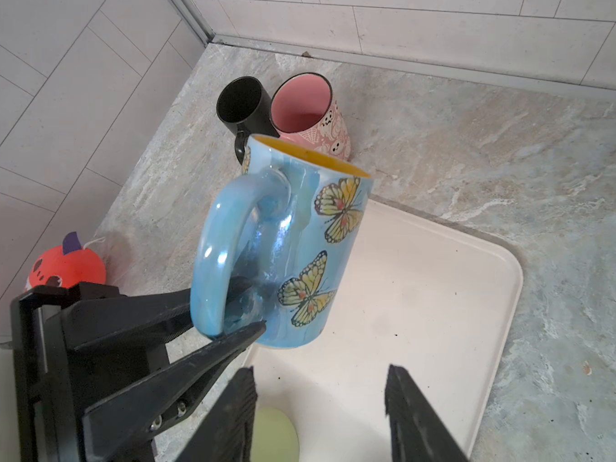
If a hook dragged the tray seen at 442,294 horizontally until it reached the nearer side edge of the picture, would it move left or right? Right.
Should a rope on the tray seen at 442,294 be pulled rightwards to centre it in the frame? No.
